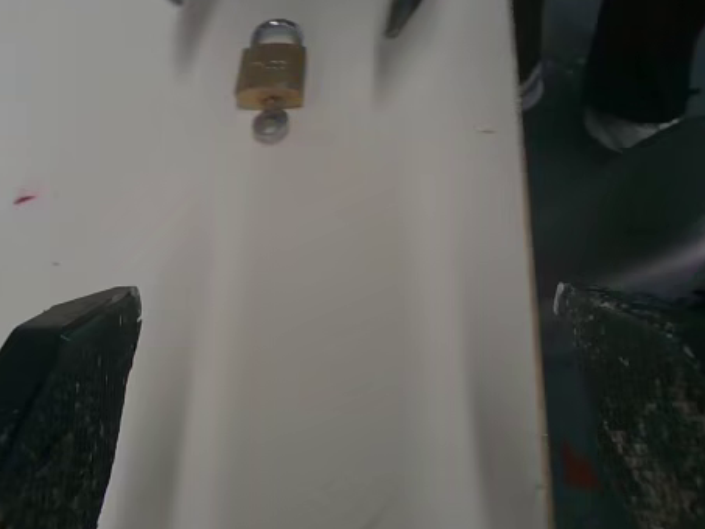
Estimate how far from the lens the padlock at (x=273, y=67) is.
198 mm

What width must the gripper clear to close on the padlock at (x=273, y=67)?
22 mm

